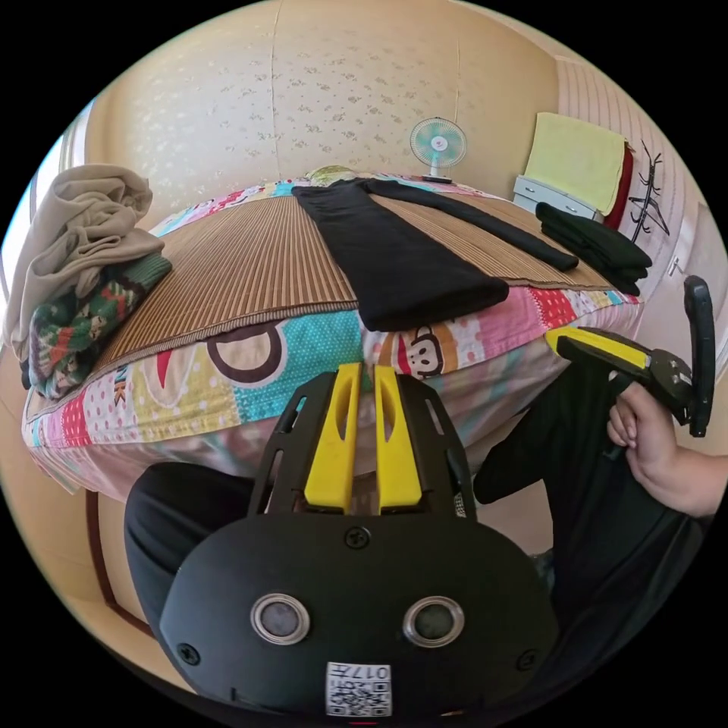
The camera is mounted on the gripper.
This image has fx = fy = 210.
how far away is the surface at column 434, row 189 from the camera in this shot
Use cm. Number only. 85.4
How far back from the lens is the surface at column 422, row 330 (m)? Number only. 0.198
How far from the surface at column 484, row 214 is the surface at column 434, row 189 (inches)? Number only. 23.7
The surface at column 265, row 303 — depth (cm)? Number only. 20.2
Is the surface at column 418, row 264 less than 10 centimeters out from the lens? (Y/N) N
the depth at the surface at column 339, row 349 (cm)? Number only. 18.9
